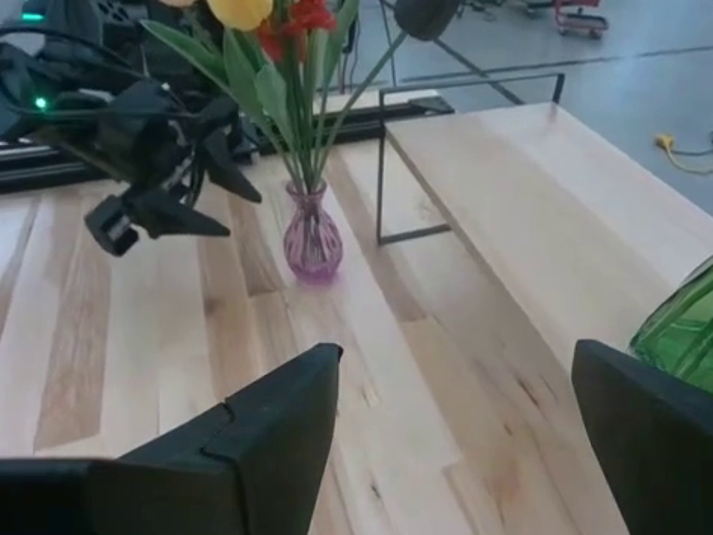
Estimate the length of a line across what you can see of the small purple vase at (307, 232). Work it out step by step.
True size ≈ 5.4 cm
Endpoints: (284, 232), (339, 232)
Size in the image = 339 − 284 = 55 px
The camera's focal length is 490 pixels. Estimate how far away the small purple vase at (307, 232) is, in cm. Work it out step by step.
Distance = focal length × true size / size in the image = 490 × 5.4 / 55 = 48.1 cm
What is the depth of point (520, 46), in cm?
368.0
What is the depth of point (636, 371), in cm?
8.8
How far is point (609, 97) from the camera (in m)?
3.157
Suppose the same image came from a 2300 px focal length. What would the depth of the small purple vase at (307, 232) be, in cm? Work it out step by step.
Distance = focal length × true size / size in the image = 2300 × 5.4 / 55 = 225.8 cm
